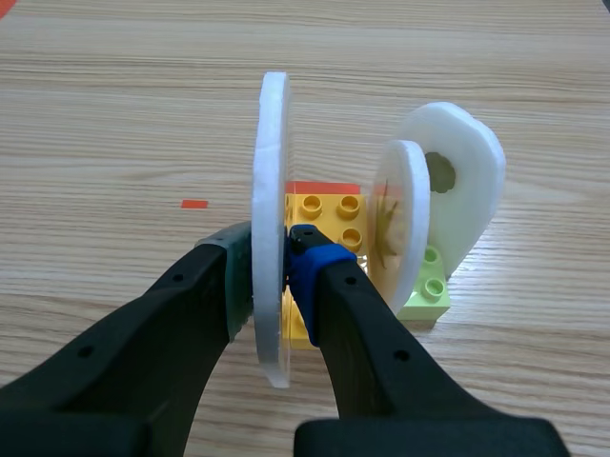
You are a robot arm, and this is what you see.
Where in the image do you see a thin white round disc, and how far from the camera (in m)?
(272, 142), 0.088 metres

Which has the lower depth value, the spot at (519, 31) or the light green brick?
light green brick

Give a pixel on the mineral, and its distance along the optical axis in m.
No mineral in view

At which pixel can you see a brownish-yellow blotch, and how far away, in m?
(382, 229), 0.155 metres

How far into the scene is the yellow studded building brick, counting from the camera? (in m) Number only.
0.193

